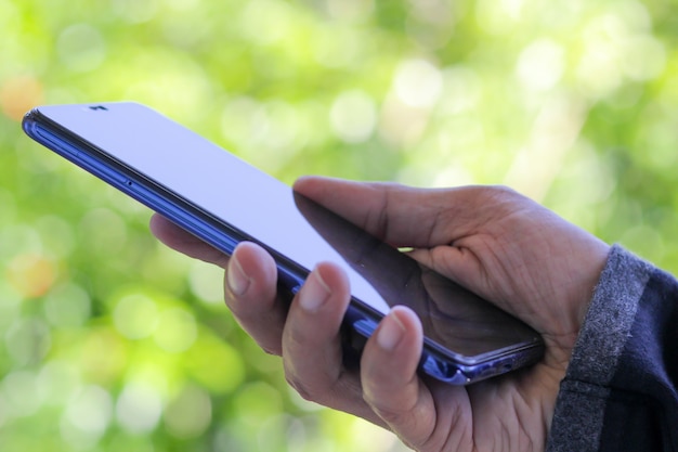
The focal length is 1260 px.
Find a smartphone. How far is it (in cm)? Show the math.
Pixel: (283, 232)
Endpoints: (40, 106), (534, 362)
Size in pixels = sqrt((534 - 40)^2 + (362 - 106)^2) = 556 px
Actual size ≈ 16.2 cm
Distance = focal length * actual size / size in pixels = 1260 * 16.2 / 556 = 36.7 cm
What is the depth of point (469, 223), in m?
0.426
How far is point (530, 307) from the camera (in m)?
0.395
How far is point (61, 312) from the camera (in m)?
0.522
